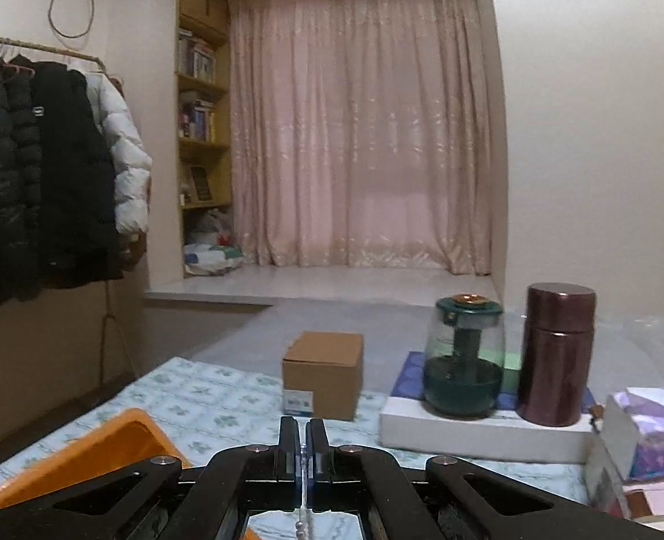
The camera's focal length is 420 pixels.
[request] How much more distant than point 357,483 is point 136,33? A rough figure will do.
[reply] Roughly 1.5 m farther from the camera.
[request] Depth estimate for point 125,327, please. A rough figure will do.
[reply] 1.7 m.
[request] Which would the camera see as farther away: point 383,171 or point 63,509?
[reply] I'd go with point 383,171.
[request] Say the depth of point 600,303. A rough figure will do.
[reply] Approximately 1.3 m.
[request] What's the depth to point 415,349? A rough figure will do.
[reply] I'd say 1.0 m.
